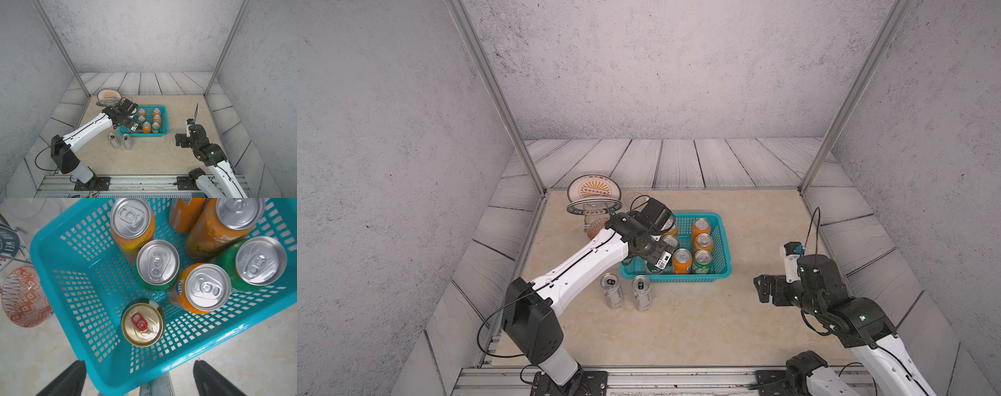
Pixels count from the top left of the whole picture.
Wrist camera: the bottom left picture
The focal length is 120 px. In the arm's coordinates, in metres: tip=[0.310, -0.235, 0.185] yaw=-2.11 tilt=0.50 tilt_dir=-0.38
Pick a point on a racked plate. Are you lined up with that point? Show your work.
Racked plate: at (6, 245)
Going straight down, the gripper lands at: (140, 339)
Offset right in the picture ≈ -0.266 m
Offset up in the picture ≈ 0.149 m
Picture right, in the arm's axes = (cos(yaw), sin(yaw)) = (cos(-2.11), sin(-2.11)) = (-0.513, -0.858)
Picture up, in the arm's axes = (-sin(yaw), cos(yaw)) = (0.858, -0.513)
Move = offset right * picture right + offset up * picture up = -0.266 * (-0.513, -0.858) + 0.149 * (0.858, -0.513) = (0.264, 0.152) m
Goal = tip + move = (0.310, -0.235) + (0.264, 0.152) = (0.574, -0.083) m
Distance to move = sqrt(0.264^2 + 0.152^2) = 0.305 m
Lined up (within 0.02 m)? 0.305 >= 0.02, so no
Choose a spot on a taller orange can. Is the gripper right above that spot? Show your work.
Taller orange can: at (218, 227)
Going straight down, the gripper lands at: (140, 339)
Offset right in the picture ≈ 0.098 m
Offset up in the picture ≈ 0.132 m
Picture right, in the arm's axes = (cos(yaw), sin(yaw)) = (cos(-2.11), sin(-2.11)) = (-0.513, -0.858)
Picture up, in the arm's axes = (-sin(yaw), cos(yaw)) = (0.858, -0.513)
Move = offset right * picture right + offset up * picture up = 0.098 * (-0.513, -0.858) + 0.132 * (0.858, -0.513) = (0.063, -0.152) m
Goal = tip + move = (0.310, -0.235) + (0.063, -0.152) = (0.373, -0.387) m
Distance to move = sqrt(0.063^2 + (-0.152)^2) = 0.165 m
Lined up (within 0.02 m)? 0.165 >= 0.02, so no
